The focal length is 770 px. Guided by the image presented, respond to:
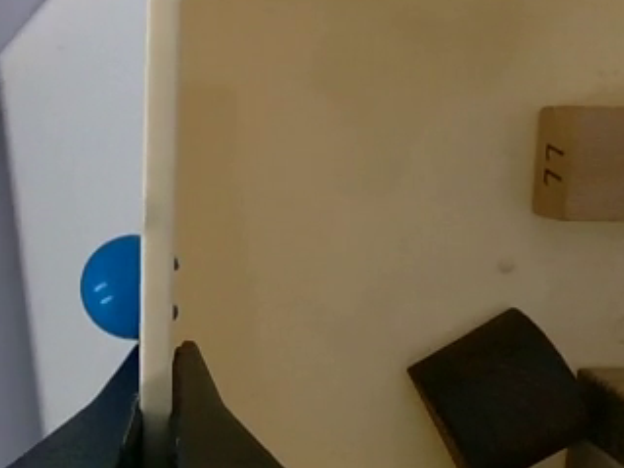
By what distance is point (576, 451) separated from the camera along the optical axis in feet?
0.615

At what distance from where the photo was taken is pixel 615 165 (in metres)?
0.178

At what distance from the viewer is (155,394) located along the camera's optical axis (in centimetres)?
10.3

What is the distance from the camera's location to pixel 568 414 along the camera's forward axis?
17.5 cm

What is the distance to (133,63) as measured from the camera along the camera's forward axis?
1.606ft

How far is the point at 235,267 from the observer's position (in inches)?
7.05

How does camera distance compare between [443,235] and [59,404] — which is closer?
[443,235]

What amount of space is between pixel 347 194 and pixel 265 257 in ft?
0.079

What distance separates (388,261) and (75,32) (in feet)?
1.414

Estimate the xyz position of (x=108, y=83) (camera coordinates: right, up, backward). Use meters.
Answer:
(-0.138, 0.102, -0.507)

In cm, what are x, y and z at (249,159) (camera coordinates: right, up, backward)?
(-1.5, 1.7, -17.8)

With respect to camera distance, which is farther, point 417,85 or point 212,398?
point 417,85

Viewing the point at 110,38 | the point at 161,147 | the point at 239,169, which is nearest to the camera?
the point at 161,147

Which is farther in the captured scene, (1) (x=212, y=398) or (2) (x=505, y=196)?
(2) (x=505, y=196)

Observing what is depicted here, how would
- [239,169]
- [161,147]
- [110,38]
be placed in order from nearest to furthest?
[161,147], [239,169], [110,38]

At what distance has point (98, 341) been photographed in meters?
0.493

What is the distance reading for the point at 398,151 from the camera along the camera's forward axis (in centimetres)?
18.4

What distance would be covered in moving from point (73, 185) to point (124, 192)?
6.6 cm

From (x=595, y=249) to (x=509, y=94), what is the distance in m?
0.043

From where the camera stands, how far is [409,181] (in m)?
0.185

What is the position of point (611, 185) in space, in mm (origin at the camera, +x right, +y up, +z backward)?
(64, 10, -178)

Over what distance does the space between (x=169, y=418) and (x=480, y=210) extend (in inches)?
4.35

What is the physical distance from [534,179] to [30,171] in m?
0.470
